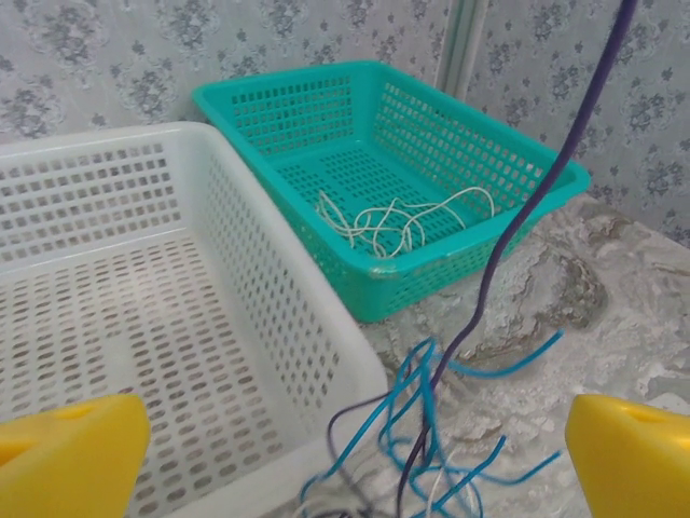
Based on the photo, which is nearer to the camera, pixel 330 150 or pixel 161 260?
pixel 161 260

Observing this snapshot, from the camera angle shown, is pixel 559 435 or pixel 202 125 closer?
pixel 559 435

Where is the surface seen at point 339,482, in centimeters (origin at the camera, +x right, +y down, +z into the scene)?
(-0.7, 14.3, 27.1)

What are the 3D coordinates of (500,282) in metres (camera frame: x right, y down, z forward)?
(0.149, 0.022, 0.419)

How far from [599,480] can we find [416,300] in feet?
0.976

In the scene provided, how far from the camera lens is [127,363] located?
0.316m

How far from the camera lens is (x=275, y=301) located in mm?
297

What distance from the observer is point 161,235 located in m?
0.421

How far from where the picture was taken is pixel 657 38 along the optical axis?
19.38 inches

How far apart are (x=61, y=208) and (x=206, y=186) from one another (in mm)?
127

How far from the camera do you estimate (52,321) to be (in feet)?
1.112

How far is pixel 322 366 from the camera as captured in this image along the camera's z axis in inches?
9.73

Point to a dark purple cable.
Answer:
[518, 216]

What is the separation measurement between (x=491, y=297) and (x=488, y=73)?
0.449 m

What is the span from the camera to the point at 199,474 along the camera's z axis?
262mm

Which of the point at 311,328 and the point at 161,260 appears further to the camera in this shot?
the point at 161,260

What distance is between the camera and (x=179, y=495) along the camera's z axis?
9.95 inches

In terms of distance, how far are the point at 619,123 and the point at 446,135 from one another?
256 millimetres
